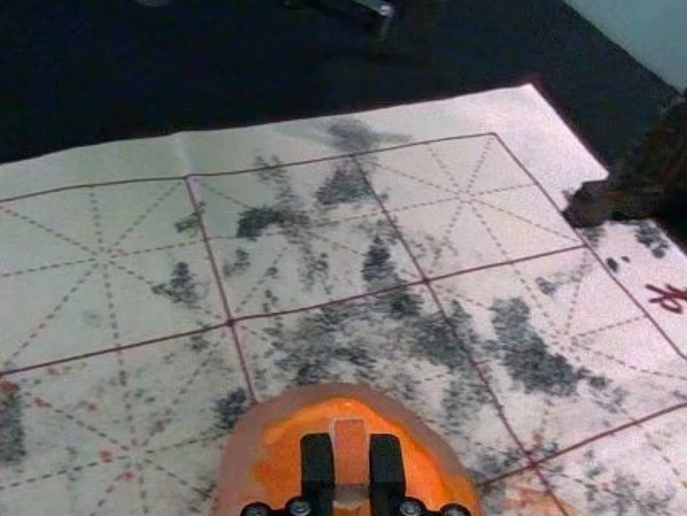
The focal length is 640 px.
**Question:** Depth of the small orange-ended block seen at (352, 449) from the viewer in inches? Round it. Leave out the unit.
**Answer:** 6

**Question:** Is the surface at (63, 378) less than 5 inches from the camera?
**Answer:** Nope.

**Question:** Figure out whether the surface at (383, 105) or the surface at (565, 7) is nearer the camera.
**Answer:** surface at (383, 105)

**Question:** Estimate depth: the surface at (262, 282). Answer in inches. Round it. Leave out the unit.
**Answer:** 12

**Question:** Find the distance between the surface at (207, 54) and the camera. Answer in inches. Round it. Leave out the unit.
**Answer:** 17

